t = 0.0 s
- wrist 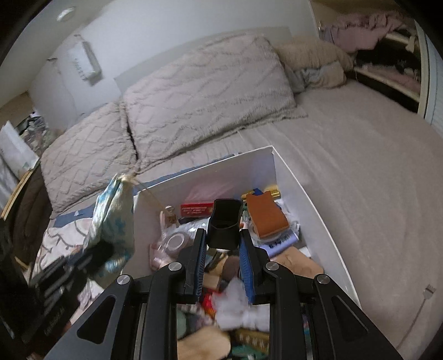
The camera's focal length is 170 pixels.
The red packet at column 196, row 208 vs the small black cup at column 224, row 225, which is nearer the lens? the small black cup
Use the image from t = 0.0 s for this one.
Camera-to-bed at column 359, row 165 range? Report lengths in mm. about 311 mm
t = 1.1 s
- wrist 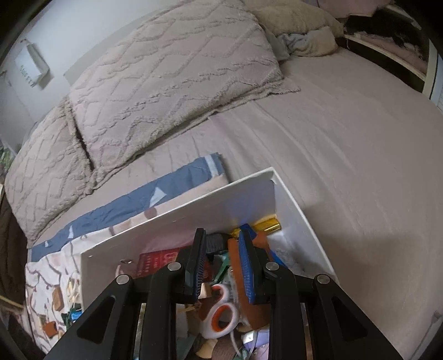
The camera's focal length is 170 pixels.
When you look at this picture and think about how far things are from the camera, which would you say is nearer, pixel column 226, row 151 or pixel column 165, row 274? pixel column 165, row 274
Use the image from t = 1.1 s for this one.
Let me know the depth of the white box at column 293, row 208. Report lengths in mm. about 126 mm
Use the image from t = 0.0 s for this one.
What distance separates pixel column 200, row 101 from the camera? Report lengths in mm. about 539 mm
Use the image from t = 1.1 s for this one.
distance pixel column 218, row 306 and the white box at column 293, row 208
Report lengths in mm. about 121 mm
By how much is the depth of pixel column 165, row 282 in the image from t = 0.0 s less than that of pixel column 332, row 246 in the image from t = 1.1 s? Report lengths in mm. 124 mm
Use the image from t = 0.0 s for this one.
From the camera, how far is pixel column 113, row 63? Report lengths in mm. about 670 mm
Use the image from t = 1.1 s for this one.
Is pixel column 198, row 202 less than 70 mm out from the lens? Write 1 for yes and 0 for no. 0
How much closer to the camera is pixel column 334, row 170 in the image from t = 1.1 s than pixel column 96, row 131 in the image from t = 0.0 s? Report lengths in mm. 320 mm
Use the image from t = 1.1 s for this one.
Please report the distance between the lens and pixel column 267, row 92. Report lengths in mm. about 388 mm
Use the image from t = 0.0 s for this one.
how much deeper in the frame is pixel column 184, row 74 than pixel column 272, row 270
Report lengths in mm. about 447 mm
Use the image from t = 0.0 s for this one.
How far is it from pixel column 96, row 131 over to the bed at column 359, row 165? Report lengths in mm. about 942 mm
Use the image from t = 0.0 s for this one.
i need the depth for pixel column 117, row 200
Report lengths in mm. about 120 mm
